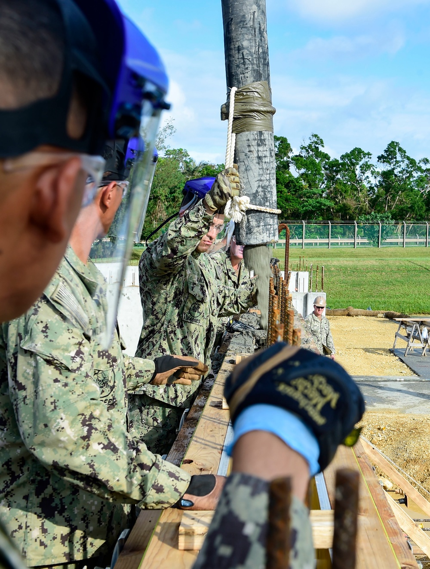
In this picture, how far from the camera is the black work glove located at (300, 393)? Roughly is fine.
~0.88 m.
